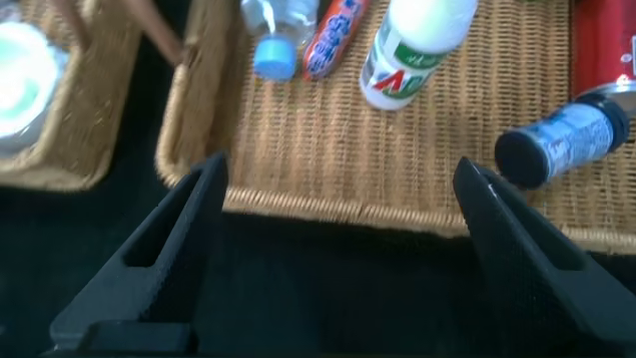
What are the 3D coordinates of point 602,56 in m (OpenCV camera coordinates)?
(0.232, -0.100, 0.265)

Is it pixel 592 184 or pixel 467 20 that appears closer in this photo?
pixel 467 20

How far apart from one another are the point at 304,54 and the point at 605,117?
234 millimetres

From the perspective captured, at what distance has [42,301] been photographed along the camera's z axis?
0.25m

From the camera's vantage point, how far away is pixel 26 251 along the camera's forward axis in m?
0.26

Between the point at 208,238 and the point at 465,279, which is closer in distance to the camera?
the point at 208,238

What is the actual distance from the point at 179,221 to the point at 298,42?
21.3 centimetres

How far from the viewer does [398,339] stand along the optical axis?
0.25 meters

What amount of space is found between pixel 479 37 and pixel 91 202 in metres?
0.38

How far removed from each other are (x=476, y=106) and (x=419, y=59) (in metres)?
0.12

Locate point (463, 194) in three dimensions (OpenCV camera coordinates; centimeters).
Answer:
(5.7, 0.6, 12.8)

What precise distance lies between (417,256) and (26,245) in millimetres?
315

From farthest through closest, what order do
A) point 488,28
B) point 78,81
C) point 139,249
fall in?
point 488,28 → point 78,81 → point 139,249

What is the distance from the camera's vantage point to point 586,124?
24.0 centimetres

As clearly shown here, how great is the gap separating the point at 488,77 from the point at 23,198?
41.7 centimetres

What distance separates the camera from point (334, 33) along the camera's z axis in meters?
0.27

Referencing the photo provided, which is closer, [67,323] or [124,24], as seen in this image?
[67,323]

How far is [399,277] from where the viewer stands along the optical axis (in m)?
0.26

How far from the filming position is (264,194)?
0.20 meters

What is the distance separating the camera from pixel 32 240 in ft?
0.84

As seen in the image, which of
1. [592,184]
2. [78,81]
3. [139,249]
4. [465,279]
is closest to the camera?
[139,249]

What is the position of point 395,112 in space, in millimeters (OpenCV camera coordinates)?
(69, -59, 290)

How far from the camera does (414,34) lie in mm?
190
